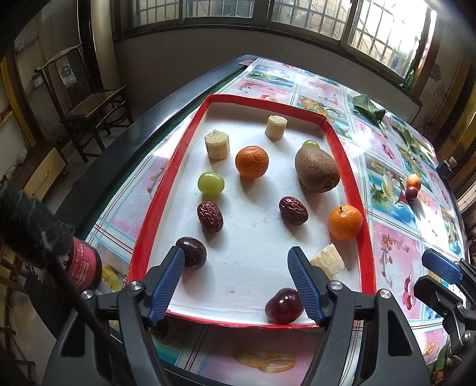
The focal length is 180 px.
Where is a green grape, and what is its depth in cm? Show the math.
Pixel: (210, 183)
Edge pixels: (197, 183), (224, 183)
Apparent size = 224 - 197 = 27 px
Physical size ~ 2.6 cm
Depth = focal length * physical size / apparent size = 180 * 2.6 / 27 = 17.3 cm
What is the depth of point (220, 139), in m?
0.201
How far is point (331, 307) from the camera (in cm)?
6.2
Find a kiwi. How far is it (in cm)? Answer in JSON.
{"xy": [316, 169], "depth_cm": 17.5}
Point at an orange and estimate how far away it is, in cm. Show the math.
Pixel: (252, 161)
Edge pixels: (235, 162), (268, 162)
Apparent size = 268 - 235 = 33 px
Physical size ~ 3.4 cm
Depth = focal length * physical size / apparent size = 180 * 3.4 / 33 = 18.5 cm
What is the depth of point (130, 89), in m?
1.372
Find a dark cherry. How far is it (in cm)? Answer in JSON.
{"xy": [194, 249], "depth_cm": 13.4}
